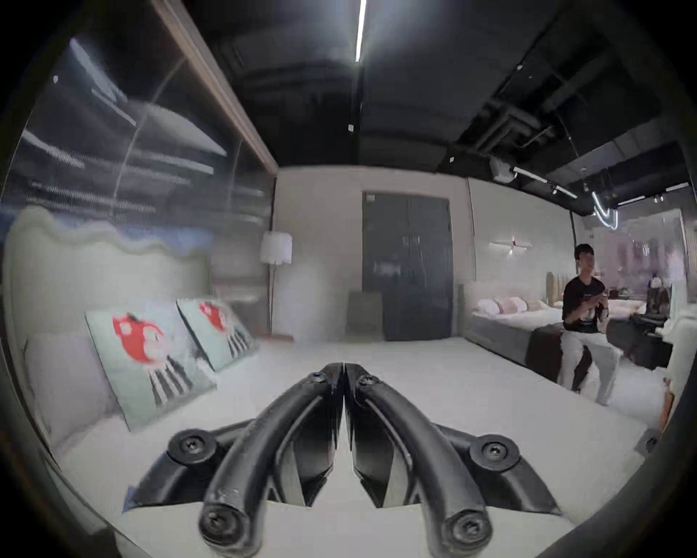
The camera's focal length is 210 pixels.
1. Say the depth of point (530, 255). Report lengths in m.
approximately 2.974m
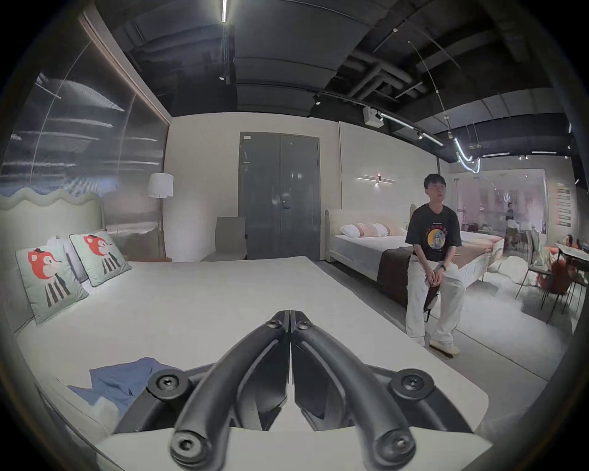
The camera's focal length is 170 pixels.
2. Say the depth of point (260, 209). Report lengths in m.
approximately 2.860m
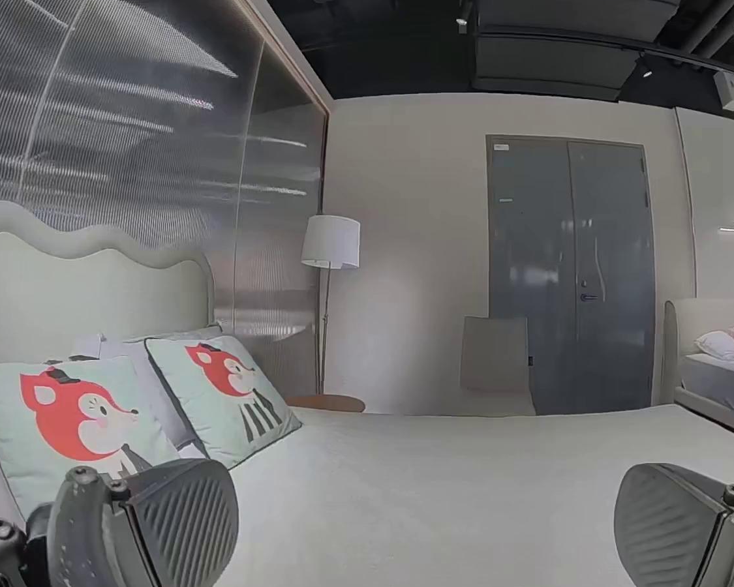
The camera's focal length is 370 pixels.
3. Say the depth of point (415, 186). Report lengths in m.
approximately 2.926m
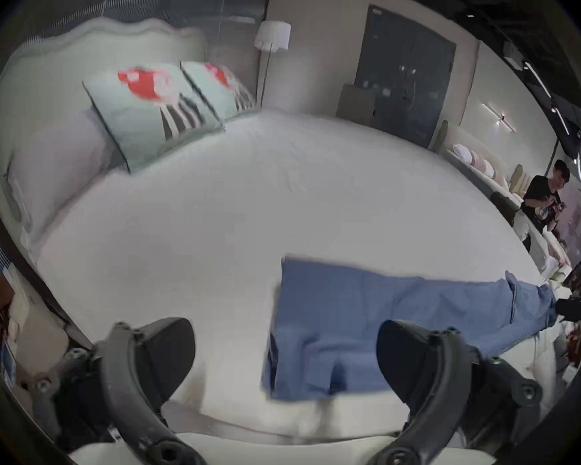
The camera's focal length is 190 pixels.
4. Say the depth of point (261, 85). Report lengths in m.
approximately 2.157m
